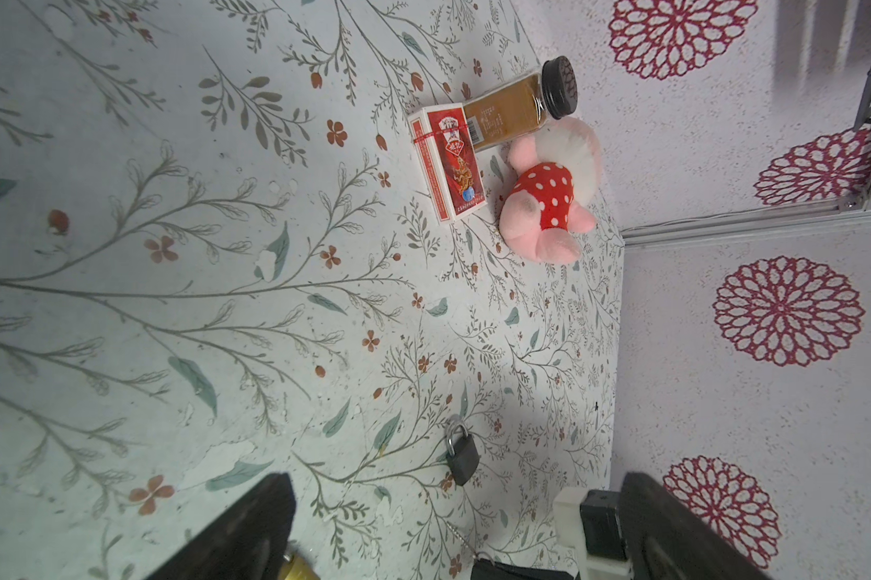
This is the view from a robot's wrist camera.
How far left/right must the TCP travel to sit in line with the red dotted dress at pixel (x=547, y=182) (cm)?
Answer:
right by 10.0 cm
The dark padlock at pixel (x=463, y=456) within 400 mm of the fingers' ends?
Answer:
yep
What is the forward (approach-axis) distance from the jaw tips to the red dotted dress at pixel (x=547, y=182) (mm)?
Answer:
317 mm
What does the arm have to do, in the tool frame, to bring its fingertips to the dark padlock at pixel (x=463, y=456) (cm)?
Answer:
right by 0.8 cm / down by 17.5 cm / forward by 15.6 cm
